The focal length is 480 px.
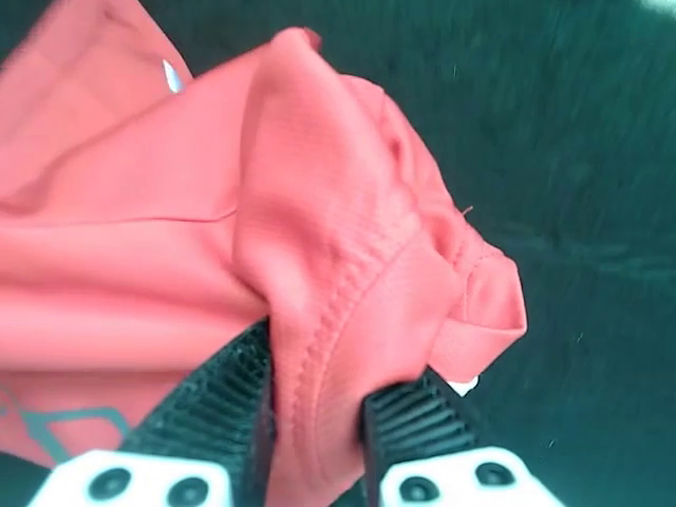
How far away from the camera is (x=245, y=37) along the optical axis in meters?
0.224

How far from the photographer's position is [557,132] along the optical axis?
0.755 ft

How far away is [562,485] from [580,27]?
241 millimetres

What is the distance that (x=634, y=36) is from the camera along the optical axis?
0.219 m

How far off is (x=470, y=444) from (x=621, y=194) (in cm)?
20.0

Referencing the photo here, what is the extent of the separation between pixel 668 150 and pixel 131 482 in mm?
261

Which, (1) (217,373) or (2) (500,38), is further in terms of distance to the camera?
(2) (500,38)

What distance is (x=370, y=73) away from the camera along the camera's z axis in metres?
0.226

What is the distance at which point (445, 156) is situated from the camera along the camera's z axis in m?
0.234

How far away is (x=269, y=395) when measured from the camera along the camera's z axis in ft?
0.343

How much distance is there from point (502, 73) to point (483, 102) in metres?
0.015

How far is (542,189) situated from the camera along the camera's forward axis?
0.775 ft

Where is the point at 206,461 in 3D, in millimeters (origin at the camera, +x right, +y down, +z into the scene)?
(-21, 36, 81)

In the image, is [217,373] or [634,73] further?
[634,73]

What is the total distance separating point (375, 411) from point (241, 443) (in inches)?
1.03

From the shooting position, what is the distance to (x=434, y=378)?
0.103m

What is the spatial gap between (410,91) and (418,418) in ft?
0.571

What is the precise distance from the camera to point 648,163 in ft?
0.760

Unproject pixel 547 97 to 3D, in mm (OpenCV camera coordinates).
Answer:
(101, -70, 227)

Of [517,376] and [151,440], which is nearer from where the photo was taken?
[151,440]

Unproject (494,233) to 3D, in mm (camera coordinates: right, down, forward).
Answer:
(82, -6, 242)
